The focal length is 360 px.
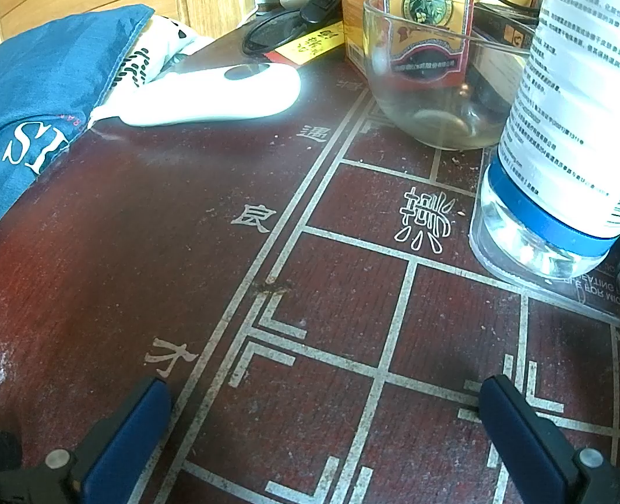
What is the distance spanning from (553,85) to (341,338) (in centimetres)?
11.4

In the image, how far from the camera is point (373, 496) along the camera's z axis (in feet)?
0.280

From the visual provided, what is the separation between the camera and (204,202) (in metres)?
0.164

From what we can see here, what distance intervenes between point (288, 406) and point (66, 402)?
8.8 centimetres

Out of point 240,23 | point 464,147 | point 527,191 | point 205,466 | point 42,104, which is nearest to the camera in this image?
point 205,466

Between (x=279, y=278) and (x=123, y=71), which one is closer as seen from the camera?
(x=279, y=278)

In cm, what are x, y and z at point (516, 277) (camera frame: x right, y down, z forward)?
(8.7, 0.9, 13.2)

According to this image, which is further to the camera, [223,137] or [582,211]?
[223,137]

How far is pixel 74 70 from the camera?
25.2 cm

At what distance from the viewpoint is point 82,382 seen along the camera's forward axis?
0.360 feet

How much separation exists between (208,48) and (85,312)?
29.2cm

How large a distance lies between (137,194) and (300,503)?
161mm

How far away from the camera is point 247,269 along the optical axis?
13.9cm

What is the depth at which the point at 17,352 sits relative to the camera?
4.58 inches

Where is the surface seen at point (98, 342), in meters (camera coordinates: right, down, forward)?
(-0.084, 0.034, 0.120)

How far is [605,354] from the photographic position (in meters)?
0.105

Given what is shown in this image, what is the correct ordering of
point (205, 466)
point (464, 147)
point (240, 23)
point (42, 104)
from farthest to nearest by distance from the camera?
point (240, 23) > point (42, 104) > point (464, 147) > point (205, 466)

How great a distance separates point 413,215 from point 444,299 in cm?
4.4

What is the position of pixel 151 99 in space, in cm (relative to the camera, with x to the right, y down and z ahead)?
(-10.2, -10.0, 20.0)

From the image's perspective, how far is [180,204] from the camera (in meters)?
0.164

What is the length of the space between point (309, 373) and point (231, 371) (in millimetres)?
26

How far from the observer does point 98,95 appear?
0.255 metres

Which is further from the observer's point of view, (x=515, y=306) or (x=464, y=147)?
(x=464, y=147)
